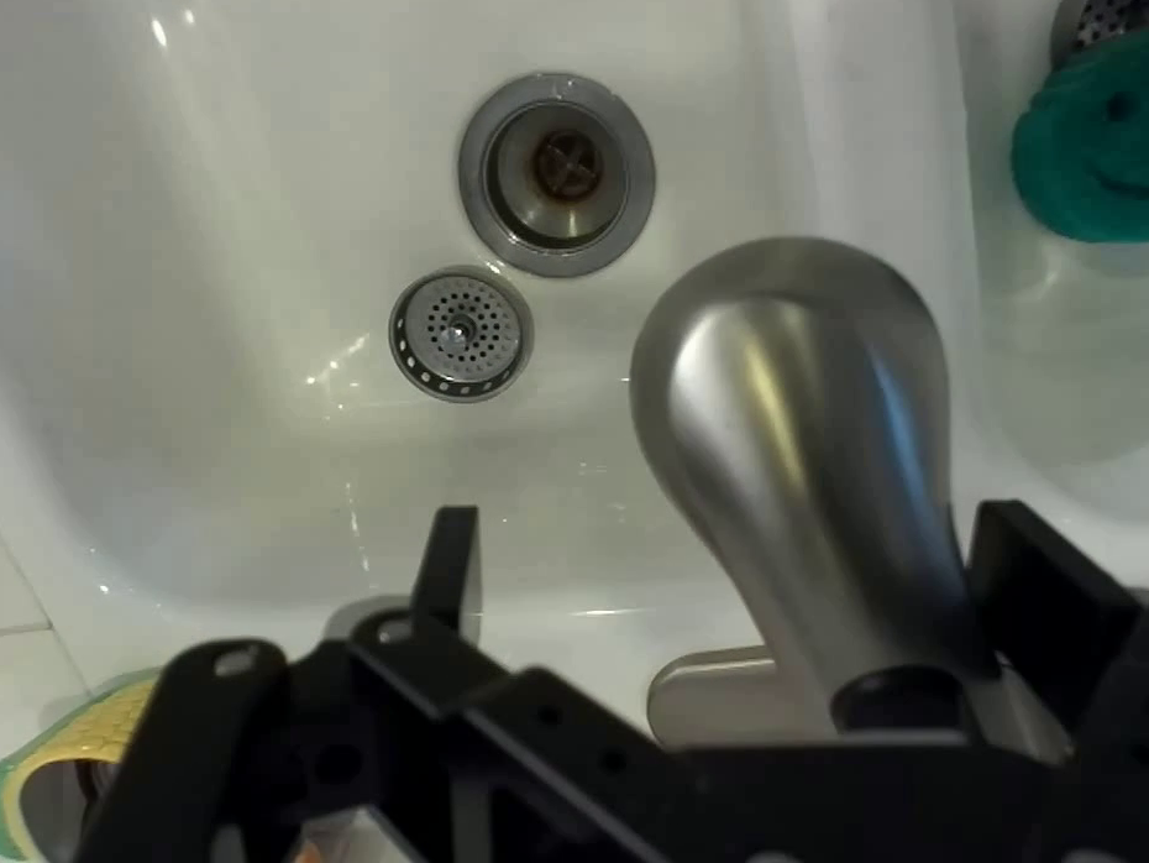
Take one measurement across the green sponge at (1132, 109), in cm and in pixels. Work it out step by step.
Physical size: about 9.5 cm
Endpoints: (1132, 34), (1132, 241)
Apparent size = 241 - 34 = 207 px
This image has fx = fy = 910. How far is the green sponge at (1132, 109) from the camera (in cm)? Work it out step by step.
Depth = focal length * physical size / apparent size = 910 * 9.5 / 207 = 41.8 cm
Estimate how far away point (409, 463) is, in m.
0.574
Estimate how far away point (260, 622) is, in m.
0.435
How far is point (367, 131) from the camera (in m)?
0.519
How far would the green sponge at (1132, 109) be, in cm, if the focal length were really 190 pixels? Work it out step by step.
Depth = focal length * physical size / apparent size = 190 * 9.5 / 207 = 8.7 cm
